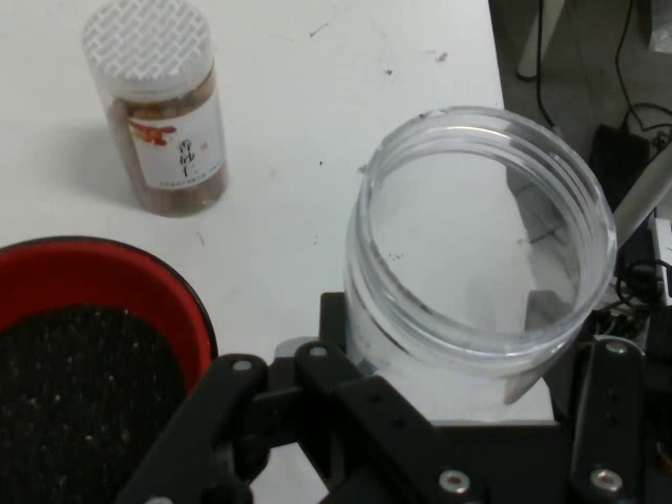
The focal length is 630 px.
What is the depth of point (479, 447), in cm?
11.3
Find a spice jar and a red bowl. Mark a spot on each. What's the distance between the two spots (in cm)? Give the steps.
Spice jar: at (148, 47), depth ≈ 31.9 cm
Red bowl: at (47, 273), depth ≈ 32.9 cm
Difference across the image ≈ 12.6 cm
Depth difference = 32.9 - 31.9 = 1.0 cm
Total distance = sqrt(difference across the image^2 + depth difference^2) = sqrt(12.6^2 + 1.0^2) = 12.6 cm
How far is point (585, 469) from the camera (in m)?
0.100
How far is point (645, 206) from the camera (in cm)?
86.9
